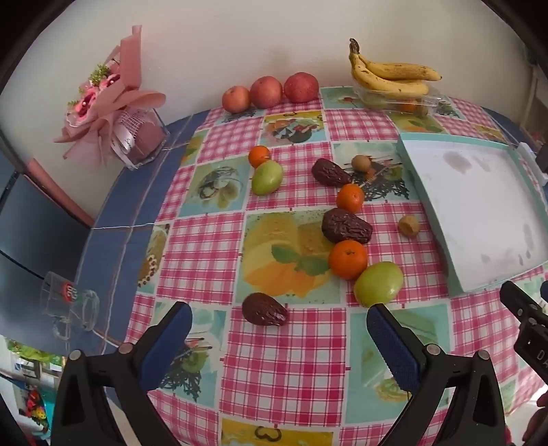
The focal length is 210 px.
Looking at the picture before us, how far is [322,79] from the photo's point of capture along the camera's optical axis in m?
0.391

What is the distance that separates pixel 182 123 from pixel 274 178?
1.437 feet

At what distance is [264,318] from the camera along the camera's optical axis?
7.36 inches

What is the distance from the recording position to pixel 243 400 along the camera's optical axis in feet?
0.539

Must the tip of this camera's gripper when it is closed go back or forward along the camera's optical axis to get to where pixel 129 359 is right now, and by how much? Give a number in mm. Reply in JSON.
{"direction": "back", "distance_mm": 76}

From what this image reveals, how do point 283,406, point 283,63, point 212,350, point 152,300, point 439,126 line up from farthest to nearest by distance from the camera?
point 283,63
point 439,126
point 152,300
point 212,350
point 283,406

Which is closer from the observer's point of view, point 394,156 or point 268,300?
point 268,300

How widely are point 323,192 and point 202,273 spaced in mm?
185

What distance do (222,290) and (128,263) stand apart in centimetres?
20.1

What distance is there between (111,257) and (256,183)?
31.5 centimetres

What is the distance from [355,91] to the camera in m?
0.319

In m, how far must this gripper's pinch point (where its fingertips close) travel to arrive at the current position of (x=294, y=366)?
0.097

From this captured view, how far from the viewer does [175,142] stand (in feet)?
1.424

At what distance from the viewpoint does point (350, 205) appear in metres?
0.215

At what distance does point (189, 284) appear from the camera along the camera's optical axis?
0.246 m

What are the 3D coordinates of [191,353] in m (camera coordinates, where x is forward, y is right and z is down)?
(0.200, -0.097, 0.126)

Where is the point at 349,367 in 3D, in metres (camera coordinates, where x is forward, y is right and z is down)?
(0.163, 0.067, 0.117)

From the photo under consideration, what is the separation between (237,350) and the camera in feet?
0.639

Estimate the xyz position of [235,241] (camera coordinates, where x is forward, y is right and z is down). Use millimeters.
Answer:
(259, -52, 0)

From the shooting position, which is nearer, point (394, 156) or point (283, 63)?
point (394, 156)

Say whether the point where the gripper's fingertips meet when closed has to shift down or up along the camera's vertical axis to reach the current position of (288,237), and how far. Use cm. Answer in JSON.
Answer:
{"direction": "up", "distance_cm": 4.0}

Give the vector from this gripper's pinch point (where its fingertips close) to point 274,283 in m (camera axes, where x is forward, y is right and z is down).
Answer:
(0.093, -0.003, 0.010)

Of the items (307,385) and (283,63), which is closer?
(307,385)

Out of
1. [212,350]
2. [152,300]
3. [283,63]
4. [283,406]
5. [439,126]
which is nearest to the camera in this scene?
[283,406]

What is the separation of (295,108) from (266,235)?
0.307m

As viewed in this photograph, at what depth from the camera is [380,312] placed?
91mm

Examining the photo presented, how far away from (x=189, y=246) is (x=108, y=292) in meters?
0.197
